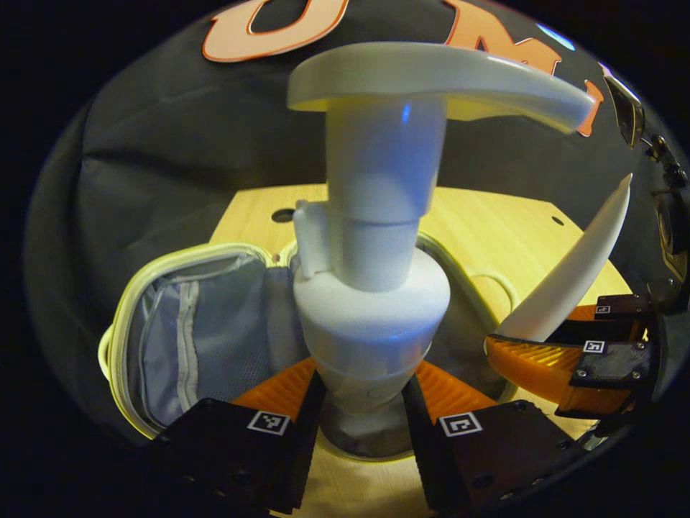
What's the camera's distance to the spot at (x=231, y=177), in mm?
488 millimeters

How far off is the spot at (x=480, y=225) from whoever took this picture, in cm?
46.0 centimeters

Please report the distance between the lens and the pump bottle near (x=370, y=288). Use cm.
7.2 centimeters

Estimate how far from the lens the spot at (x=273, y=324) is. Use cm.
20.6 centimeters

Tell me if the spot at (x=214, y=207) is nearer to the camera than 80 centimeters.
yep

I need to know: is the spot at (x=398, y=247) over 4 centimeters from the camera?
yep

